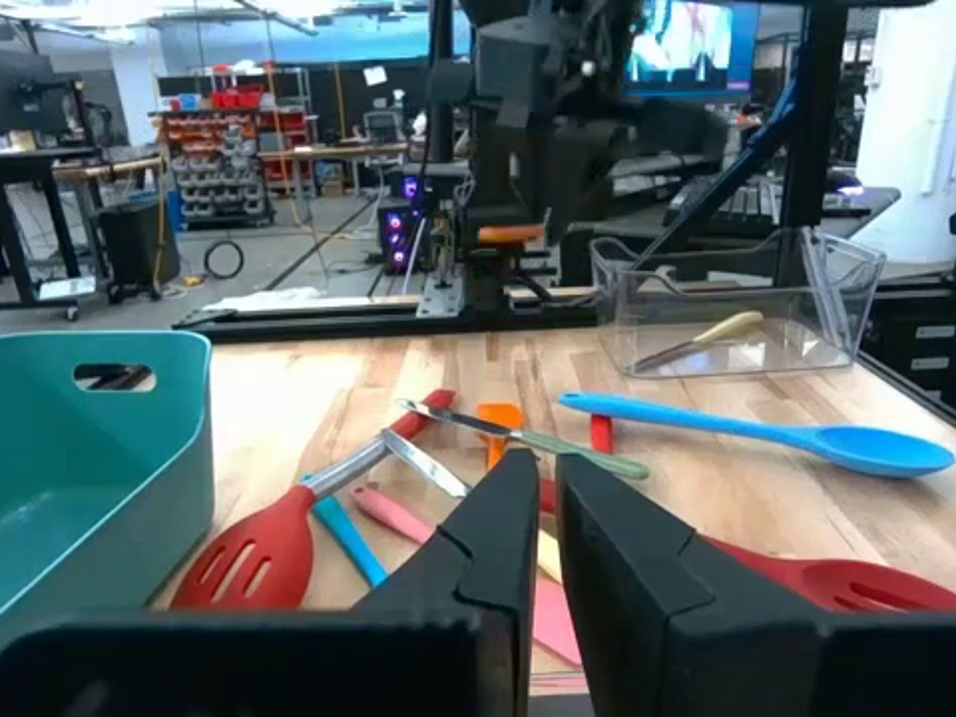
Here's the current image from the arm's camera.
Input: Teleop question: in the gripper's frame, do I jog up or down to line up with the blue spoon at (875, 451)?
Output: down
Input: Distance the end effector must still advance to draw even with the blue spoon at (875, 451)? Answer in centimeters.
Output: 31.9
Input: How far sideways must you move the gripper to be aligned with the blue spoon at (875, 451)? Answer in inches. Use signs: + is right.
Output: 10.7
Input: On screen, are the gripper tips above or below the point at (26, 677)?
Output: above
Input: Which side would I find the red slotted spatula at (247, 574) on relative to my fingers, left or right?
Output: left
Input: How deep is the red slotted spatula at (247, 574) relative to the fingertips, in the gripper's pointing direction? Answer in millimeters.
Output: 189
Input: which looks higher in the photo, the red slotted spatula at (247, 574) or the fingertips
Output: the fingertips
